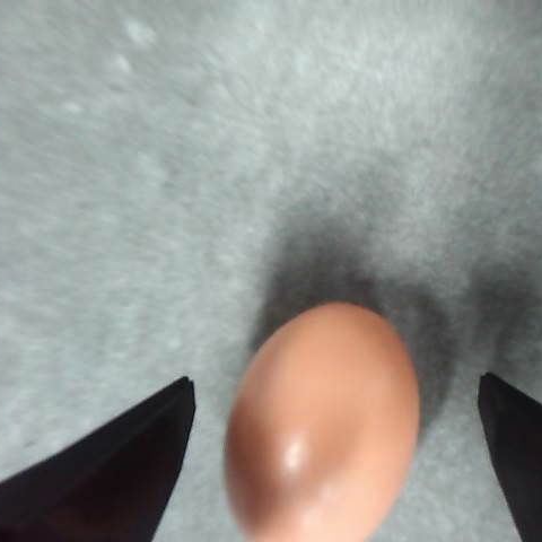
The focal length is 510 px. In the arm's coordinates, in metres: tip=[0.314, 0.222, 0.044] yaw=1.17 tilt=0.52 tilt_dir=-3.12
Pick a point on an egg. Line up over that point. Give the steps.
Egg: pixel (321, 439)
Spot straight below the gripper: (340, 391)
Error right in the image ≈ 0.000 m
Error up in the image ≈ -0.007 m
Image right, in the arm's axes = (cos(yaw), sin(yaw)) = (cos(1.17), sin(1.17)) = (0.390, 0.921)
Image up, in the arm's axes = (-sin(yaw), cos(yaw)) = (-0.921, 0.390)
Move = error right * image right + error up * image up = 0.000 * (0.390, 0.921) + (-0.007) * (-0.921, 0.390) = (0.006, -0.003) m
Target = tip + move = (0.314, 0.222) + (0.006, -0.003) = (0.320, 0.219) m
Length of the move = sqrt(0.006^2 + (-0.003)^2) = 0.007 m
Lined up before the move (within 0.02 m)? 0.007 < 0.02, so yes
